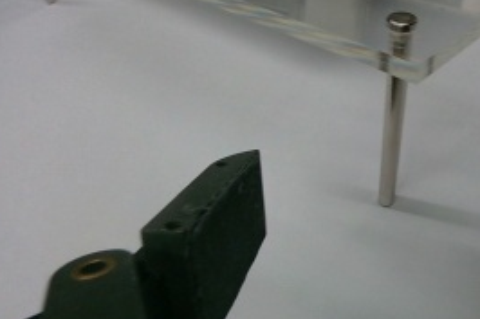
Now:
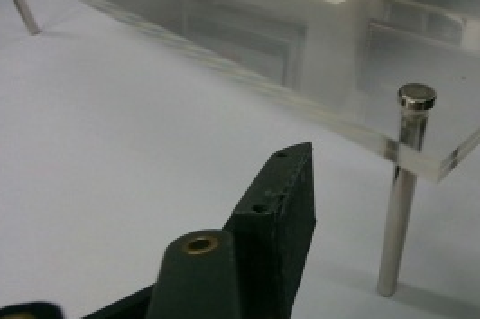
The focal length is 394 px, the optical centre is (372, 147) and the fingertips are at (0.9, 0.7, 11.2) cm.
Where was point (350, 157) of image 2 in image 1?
[352, 96]
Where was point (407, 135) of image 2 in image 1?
[396, 51]
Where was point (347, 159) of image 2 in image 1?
[349, 98]
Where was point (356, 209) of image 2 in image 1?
[357, 139]
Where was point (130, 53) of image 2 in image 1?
[143, 16]
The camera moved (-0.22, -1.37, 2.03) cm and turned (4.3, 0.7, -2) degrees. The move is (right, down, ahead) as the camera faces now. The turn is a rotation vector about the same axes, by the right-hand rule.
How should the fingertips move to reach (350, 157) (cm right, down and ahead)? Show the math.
Match in image 1: (352, 96)
Lens distortion: small
Corrected for the turn = (352, 96) rotated by (-4.3, -0.7, 2) degrees = (349, 125)
Disparity in y = 125 − 157 = -32 px
Pixels from centre = 125 − 147 = -22 px
Depth = (focal length × move down − pixels from centre × move ahead) / disparity = (394 × (-1.37) − (-22) × 2.03) / (-32) = (-539.78 − (-44.66)) / (-32) = -495.12 / (-32) = 15.5 cm
Right of the camera = (x − centre x) × depth / focal length = (350 − 372) × 15.5 / 394 = -0.9 cm
Down from the camera = (y − centre y) × depth / focal length = (157 − 147) × 15.5 / 394 = 0.4 cm
From the fingertips = (right, down, depth) − fingertips = (-0.9, 0.4, 15.5) − (0.9, 0.7, 11.2) = (-1.8, -0.3, 4.3) cm
Between the fingers? no
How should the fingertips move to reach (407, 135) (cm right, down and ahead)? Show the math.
Match in image 1: (396, 51)
Lens distortion: small
Corrected for the turn = (396, 51) rotated by (-4.3, -0.7, 2) degrees = (394, 83)
Disparity in y = 83 − 135 = -52 px
Pixels from centre = 83 − 147 = -64 px
Depth = (focal length × move down − pixels from centre × move ahead) / disparity = (394 × (-1.37) − (-64) × 2.03) / (-52) = (-539.78 − (-129.92)) / (-52) = -409.86 / (-52) = 7.9 cm
Right of the camera = (x − centre x) × depth / focal length = (407 − 372) × 7.9 / 394 = 0.7 cm
Down from the camera = (y − centre y) × depth / focal length = (135 − 147) × 7.9 / 394 = -0.2 cm
From the fingertips = (right, down, depth) − fingertips = (0.7, -0.2, 7.9) − (0.9, 0.7, 11.2) = (-0.2, -0.9, -3.3) cm
Between the fingers? no
